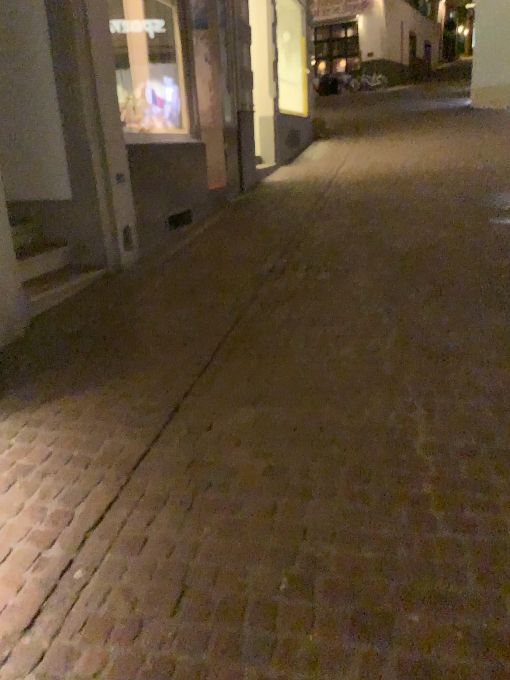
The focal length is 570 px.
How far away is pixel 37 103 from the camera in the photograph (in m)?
4.22

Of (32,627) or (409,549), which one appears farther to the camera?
(409,549)

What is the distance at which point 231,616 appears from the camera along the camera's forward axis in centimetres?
158

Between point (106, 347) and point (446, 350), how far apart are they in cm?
189

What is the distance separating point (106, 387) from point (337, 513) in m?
1.43

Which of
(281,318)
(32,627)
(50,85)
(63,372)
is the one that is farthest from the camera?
(50,85)

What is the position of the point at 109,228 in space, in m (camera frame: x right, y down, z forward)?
(-1.13, -0.81, 4.43)

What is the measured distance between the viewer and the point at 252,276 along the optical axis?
174 inches

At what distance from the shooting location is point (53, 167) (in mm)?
4336

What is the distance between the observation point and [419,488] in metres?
2.00

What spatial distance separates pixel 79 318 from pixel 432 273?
249cm

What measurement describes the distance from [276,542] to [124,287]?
2.86 metres

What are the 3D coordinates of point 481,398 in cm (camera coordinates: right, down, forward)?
(101, 29, 253)

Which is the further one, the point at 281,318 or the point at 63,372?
the point at 281,318

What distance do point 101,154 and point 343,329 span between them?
2.34 m

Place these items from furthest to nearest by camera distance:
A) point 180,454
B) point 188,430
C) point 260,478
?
point 188,430
point 180,454
point 260,478

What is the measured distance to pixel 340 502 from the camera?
1968 mm

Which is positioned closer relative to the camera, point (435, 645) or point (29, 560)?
point (435, 645)

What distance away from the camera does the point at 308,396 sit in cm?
266

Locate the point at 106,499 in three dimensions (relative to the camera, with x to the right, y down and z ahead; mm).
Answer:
(-545, 616, 2104)

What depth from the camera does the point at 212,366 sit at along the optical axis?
3033 mm

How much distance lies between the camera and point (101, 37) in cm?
412

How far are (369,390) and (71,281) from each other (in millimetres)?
2555
